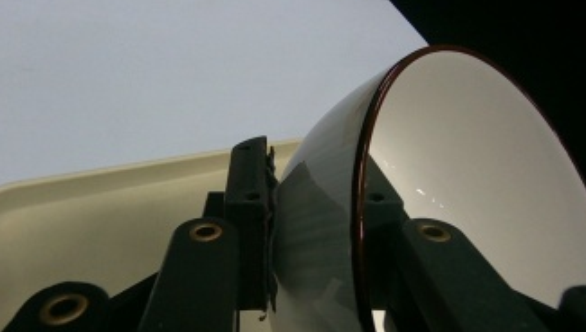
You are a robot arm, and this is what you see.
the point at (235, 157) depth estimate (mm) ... 102
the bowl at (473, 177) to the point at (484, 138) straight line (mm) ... 18
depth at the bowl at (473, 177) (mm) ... 179
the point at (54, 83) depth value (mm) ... 214
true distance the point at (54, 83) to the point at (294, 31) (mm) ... 253
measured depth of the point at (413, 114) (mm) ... 166
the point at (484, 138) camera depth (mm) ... 172
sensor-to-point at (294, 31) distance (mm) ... 405
